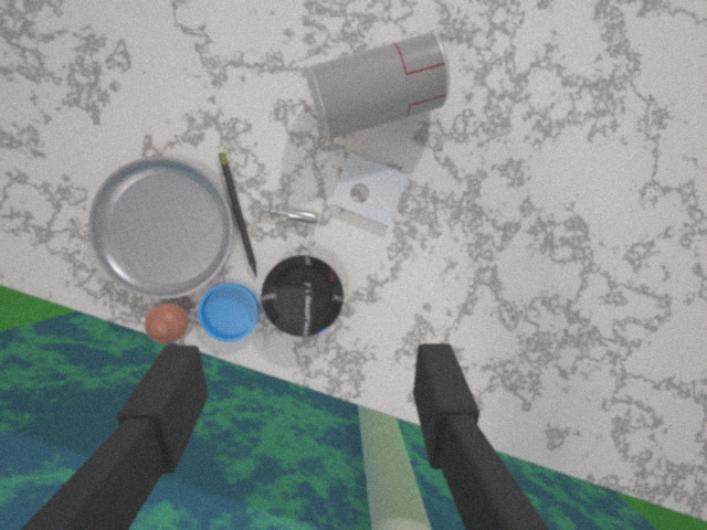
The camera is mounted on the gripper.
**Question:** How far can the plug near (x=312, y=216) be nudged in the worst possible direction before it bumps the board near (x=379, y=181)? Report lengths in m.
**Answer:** roughly 0.017m

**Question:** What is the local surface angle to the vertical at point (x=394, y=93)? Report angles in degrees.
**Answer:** roughly 56°

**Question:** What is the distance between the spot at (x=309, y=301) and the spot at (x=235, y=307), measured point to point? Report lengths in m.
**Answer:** roughly 0.078m

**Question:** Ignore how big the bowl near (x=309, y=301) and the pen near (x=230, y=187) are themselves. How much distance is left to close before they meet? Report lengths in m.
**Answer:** roughly 0.017m

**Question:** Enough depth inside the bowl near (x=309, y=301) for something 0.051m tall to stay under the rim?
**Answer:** no

